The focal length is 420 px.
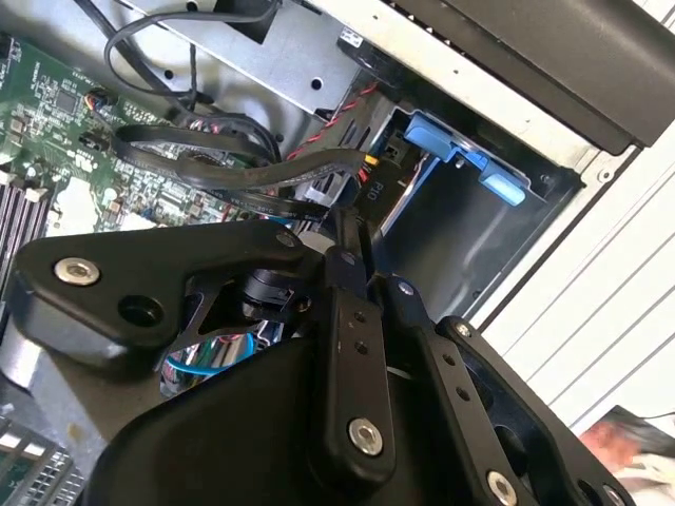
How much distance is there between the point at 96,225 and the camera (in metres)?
0.309

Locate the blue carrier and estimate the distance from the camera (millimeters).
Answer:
(454,148), 153 millimeters

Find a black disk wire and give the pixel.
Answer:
(254, 170)

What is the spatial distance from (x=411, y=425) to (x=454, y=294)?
0.380ft

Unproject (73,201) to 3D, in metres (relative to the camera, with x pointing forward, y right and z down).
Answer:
(0.301, -0.191, -0.036)

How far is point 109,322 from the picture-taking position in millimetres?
66

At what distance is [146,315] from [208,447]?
1.06 inches

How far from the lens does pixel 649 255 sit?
324 mm

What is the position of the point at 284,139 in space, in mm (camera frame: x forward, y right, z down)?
(290, -36, -77)

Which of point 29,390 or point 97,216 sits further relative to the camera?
point 97,216

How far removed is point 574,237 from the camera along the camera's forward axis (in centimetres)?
32.0

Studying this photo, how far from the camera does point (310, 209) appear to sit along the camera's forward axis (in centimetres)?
16.2

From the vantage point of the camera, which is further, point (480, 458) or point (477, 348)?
point (477, 348)

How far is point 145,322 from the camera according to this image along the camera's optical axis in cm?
7.4

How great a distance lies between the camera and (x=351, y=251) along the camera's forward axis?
13.2 cm

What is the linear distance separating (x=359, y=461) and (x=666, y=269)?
37.3 centimetres

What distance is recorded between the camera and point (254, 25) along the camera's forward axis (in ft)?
0.601

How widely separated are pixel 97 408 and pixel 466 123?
0.437 ft
